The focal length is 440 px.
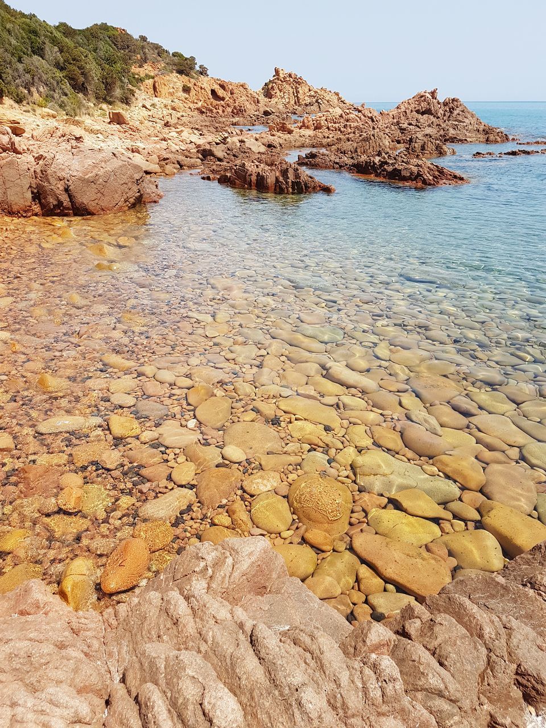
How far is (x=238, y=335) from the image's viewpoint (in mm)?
6445

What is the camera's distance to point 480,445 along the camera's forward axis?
4.31 metres

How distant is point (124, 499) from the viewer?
140 inches

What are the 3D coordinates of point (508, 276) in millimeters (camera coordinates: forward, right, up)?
(9188, 4935, 1828)

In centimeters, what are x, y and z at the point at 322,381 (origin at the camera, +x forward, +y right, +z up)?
(532, 60, -21)

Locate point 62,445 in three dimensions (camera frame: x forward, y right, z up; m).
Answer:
(4.06, -1.94, -0.75)

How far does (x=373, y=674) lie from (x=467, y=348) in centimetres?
531

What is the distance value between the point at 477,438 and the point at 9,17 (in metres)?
43.1

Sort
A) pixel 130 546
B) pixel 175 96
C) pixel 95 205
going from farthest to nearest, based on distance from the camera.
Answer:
pixel 175 96 > pixel 95 205 > pixel 130 546

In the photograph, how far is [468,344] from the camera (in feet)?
20.6

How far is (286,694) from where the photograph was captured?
4.79ft

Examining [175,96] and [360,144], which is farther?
[175,96]

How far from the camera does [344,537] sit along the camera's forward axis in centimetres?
335

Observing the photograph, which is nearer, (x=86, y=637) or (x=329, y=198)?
(x=86, y=637)

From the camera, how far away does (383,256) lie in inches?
416

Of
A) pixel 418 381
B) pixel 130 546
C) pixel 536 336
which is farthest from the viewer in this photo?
pixel 536 336

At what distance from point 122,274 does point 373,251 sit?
603cm

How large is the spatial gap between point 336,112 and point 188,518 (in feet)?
187

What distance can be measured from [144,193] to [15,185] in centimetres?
417

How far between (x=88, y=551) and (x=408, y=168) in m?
23.9

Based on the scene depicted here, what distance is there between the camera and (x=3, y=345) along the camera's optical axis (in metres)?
5.70

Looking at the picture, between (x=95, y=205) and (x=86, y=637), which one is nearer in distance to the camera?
(x=86, y=637)

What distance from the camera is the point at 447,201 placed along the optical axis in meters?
17.9
